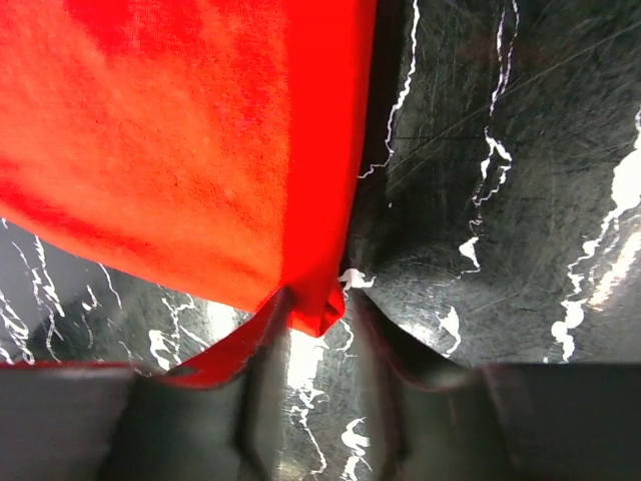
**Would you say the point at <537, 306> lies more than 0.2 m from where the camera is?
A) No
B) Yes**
A

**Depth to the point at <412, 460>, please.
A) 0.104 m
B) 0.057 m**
B

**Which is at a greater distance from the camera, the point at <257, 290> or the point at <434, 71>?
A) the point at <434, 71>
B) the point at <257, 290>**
B

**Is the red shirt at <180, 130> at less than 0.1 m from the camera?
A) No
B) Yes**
A

